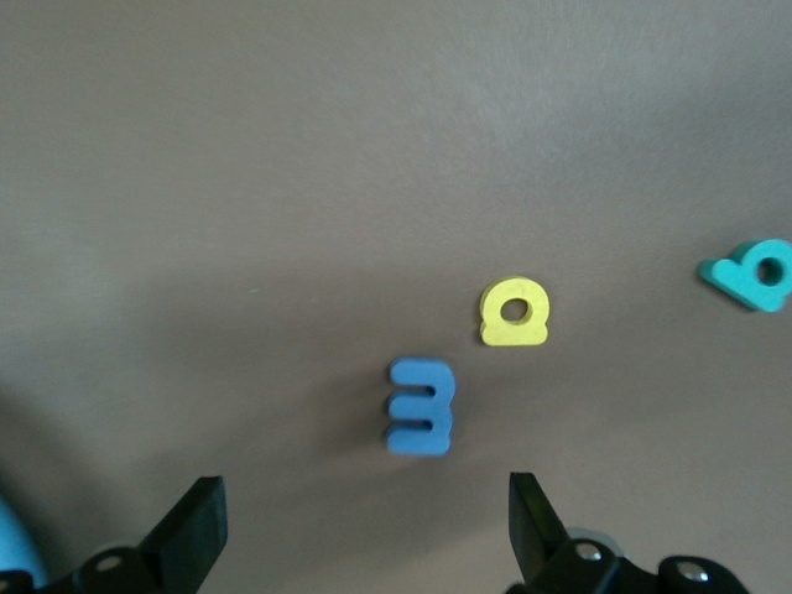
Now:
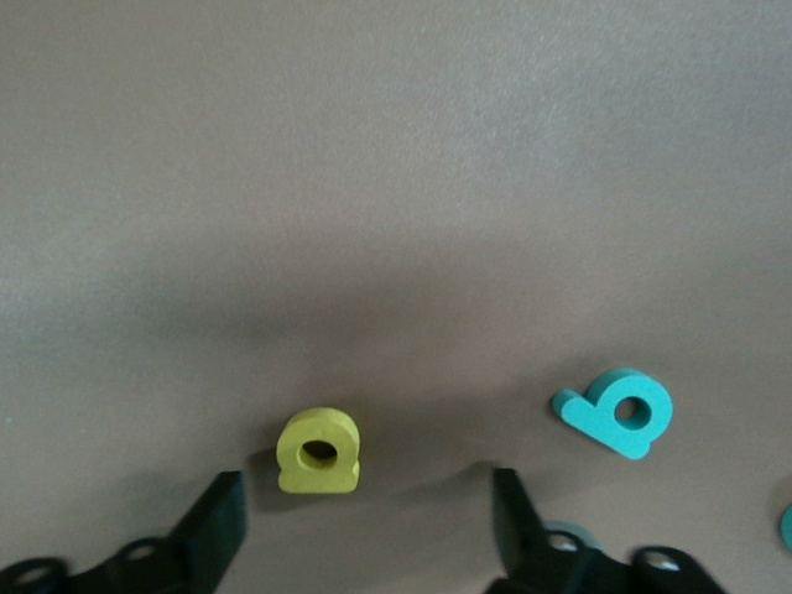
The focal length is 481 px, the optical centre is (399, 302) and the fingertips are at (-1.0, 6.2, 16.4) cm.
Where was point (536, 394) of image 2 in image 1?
[686, 261]
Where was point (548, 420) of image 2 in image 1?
[696, 283]
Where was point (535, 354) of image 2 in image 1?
[686, 226]
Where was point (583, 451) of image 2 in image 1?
[728, 306]
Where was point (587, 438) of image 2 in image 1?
[732, 294]
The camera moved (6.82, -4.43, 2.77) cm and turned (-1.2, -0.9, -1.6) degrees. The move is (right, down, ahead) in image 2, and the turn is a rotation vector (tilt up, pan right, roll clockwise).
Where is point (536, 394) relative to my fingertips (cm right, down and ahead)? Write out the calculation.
In image 1: (686, 261)
Lens distortion: small
Without the rotation = (686, 261) rotated by (1.2, 0.9, 1.6) degrees = (698, 259)
Disparity in x = 698 - 536 = 162 px
Pixels from centre = 698 - 399 = 299 px
Depth = (focal length × move right - pixels from centre × move ahead) / disparity = (481 × 6.82 - 299 × 2.77) / 162 = (3280.42 - 828.23) / 162 = 2452.19 / 162 = 15.1 cm
Right of the camera = (x - centre x) × depth / focal length = (536 - 399) × 15.1 / 481 = 4.3 cm
Down from the camera = (y - centre y) × depth / focal length = (394 - 302) × 15.1 / 481 = 2.9 cm
Offset = (right, down, depth) - fingertips = (4.3, 2.9, 15.1) - (-1.0, 6.2, 16.4) = (5.3, -3.3, -1.3) cm
Between the fingers? no
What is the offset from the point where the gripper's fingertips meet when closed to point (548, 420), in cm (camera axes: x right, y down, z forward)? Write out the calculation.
In image 1: (696, 283)
Lens distortion: small
Without the rotation = (696, 283) rotated by (1.2, 0.9, 1.6) degrees = (707, 281)
Disparity in x = 707 - 548 = 159 px
Pixels from centre = 707 - 399 = 308 px
Depth = (focal length × move right - pixels from centre × move ahead) / disparity = (481 × 6.82 - 308 × 2.77) / 159 = (3280.42 - 853.16) / 159 = 2427.26 / 159 = 15.3 cm
Right of the camera = (x - centre x) × depth / focal length = (548 - 399) × 15.3 / 481 = 4.7 cm
Down from the camera = (y - centre y) × depth / focal length = (420 - 302) × 15.3 / 481 = 3.8 cm
Offset = (right, down, depth) - fingertips = (4.7, 3.8, 15.3) - (-1.0, 6.2, 16.4) = (5.7, -2.4, -1.1) cm
Between the fingers? no
